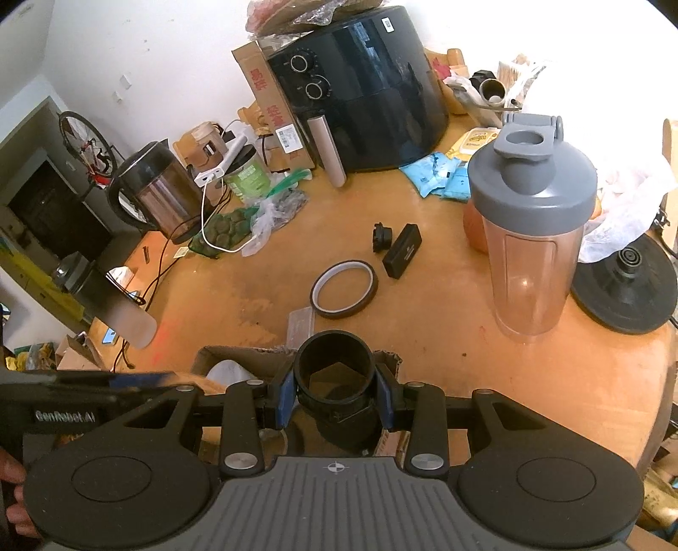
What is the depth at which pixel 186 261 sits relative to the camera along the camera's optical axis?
26.40 inches

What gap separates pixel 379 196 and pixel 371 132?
114 millimetres

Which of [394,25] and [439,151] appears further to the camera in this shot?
[439,151]

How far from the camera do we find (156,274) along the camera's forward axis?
0.715m

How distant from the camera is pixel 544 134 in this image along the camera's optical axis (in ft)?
0.425

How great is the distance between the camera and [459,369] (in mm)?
282

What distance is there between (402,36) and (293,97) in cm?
22.2

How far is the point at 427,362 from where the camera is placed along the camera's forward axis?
302 millimetres

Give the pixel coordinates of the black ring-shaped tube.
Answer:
[336,373]

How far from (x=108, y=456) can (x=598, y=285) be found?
371 millimetres

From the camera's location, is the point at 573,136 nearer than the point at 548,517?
No

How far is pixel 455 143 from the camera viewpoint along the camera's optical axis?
20.31 inches

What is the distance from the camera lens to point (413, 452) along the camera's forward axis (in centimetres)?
6.0

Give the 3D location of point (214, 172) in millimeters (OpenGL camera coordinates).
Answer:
(-238, 244, -568)

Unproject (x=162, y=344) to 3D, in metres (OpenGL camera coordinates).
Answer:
(-0.315, -0.090, -0.517)

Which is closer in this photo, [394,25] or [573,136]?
[573,136]

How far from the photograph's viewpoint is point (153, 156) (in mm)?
620

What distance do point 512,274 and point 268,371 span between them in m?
0.255
